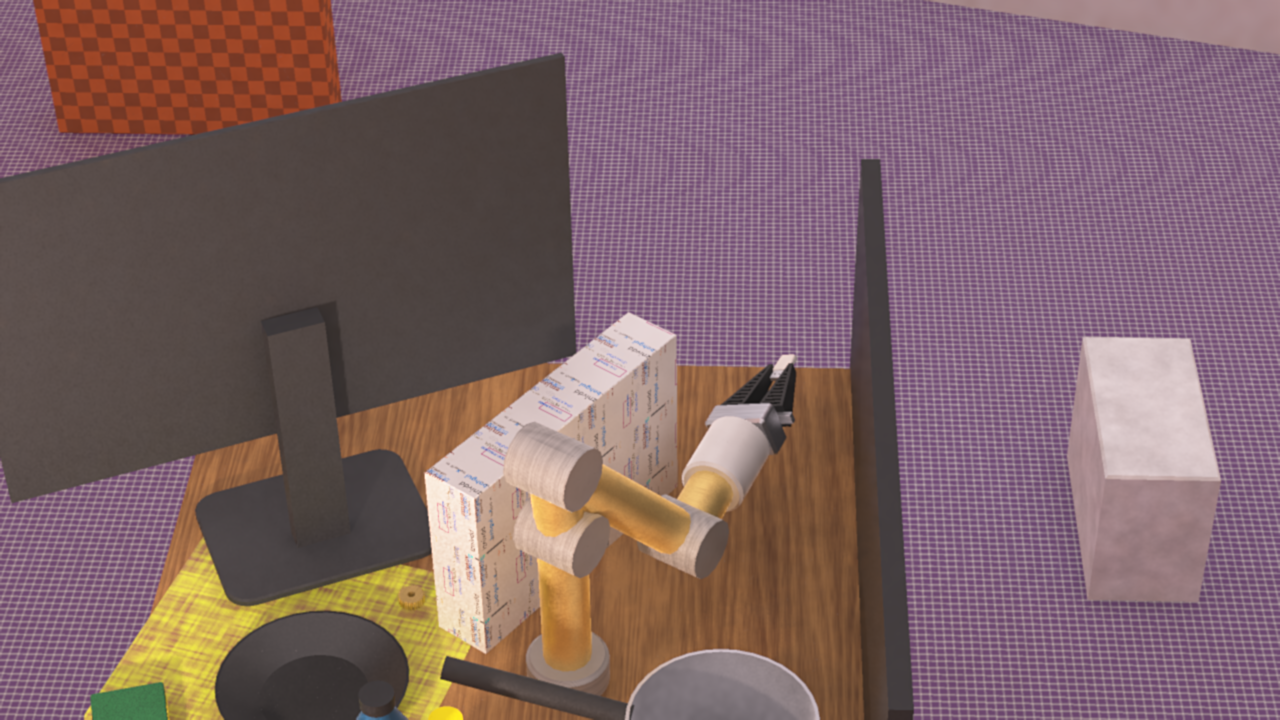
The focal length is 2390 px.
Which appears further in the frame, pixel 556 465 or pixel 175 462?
pixel 175 462

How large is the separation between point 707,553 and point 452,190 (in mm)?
414

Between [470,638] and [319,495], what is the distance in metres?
0.21

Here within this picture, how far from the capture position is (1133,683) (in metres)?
3.37

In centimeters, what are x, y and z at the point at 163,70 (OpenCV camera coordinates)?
(-87.8, -53.4, 439.9)

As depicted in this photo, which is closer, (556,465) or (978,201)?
(556,465)

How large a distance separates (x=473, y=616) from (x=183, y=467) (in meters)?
1.60

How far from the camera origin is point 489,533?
7.217 feet

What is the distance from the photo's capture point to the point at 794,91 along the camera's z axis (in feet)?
15.02

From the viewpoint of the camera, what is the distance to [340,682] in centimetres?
225.0

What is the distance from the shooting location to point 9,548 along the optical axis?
3619 millimetres

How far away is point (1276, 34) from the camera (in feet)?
15.21

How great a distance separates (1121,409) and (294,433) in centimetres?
155.2

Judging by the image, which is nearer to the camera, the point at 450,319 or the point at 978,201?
the point at 450,319

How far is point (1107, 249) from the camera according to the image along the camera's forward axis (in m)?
4.17

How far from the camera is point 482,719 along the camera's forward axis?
2217 millimetres

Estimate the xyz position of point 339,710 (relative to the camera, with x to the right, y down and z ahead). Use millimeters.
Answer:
(-280, 326, 2222)

